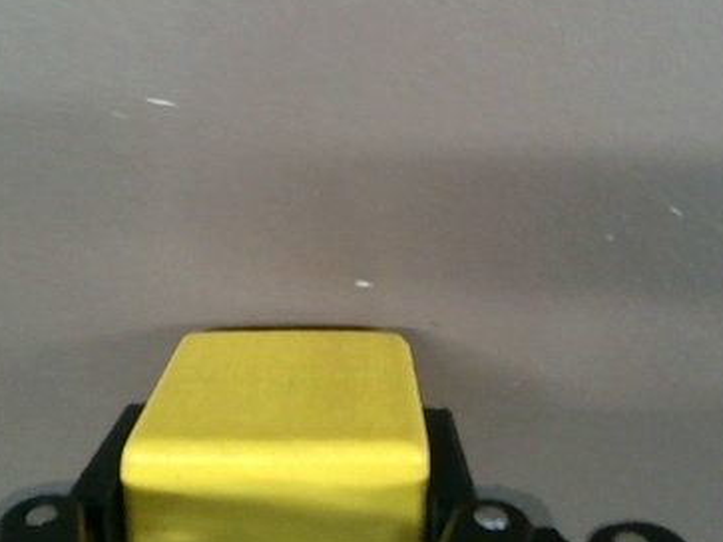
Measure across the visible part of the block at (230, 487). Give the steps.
True span ≈ 4.9 cm
Edge pixels: (124, 487), (427, 487)
Apparent span = 427 - 124 = 303 px
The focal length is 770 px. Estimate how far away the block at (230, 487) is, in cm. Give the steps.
Depth = focal length · true span / apparent span = 770 · 4.9 / 303 = 12.5 cm
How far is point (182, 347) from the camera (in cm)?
16.6
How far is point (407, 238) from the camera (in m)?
0.173
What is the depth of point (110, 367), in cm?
18.2
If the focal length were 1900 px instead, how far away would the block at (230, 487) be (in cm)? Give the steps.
Depth = focal length · true span / apparent span = 1900 · 4.9 / 303 = 30.7 cm
